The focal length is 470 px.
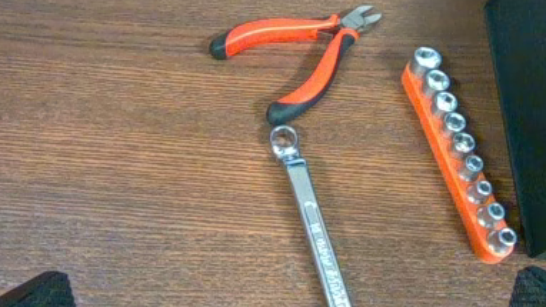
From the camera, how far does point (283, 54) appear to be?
0.282 meters

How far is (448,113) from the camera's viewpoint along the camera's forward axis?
0.792 ft

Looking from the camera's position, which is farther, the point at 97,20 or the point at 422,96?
the point at 97,20

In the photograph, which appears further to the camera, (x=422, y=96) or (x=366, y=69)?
(x=366, y=69)

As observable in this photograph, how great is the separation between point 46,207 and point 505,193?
0.233 meters

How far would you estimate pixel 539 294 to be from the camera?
0.276 ft

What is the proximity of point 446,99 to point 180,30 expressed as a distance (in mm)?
164

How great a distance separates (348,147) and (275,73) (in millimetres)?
64

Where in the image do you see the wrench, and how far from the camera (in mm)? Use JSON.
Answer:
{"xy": [320, 252], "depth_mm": 212}

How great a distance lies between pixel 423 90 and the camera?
25.7cm

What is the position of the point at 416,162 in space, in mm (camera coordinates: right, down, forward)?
(79, 5, 250)

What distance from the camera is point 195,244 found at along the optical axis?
222 millimetres

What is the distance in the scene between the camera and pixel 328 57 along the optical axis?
0.267 meters

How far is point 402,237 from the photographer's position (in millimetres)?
229

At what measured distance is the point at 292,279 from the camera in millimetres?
216

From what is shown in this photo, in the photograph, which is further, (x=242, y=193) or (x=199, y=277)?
(x=242, y=193)

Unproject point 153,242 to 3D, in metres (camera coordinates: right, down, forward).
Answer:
(-0.055, 0.041, 0.222)

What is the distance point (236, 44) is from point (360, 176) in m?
0.105
